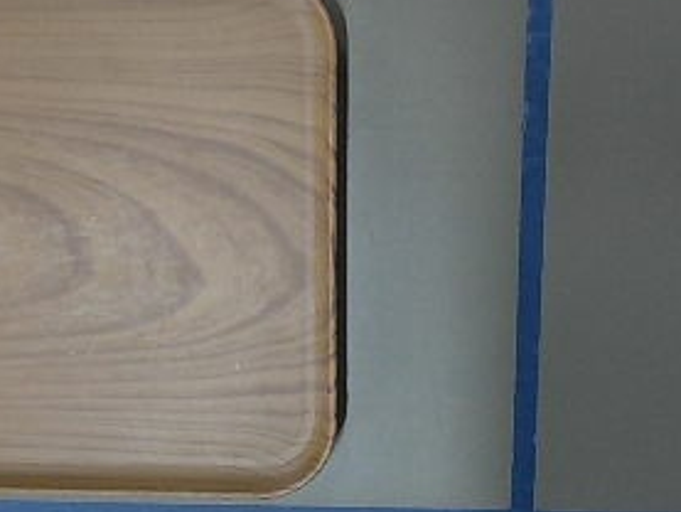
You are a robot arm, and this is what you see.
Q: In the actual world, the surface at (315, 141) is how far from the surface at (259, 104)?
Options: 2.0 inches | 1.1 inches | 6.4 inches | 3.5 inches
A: 1.1 inches
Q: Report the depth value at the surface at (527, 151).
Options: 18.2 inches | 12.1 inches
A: 18.2 inches
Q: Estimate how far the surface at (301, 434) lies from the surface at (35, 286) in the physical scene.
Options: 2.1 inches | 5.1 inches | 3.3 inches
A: 5.1 inches
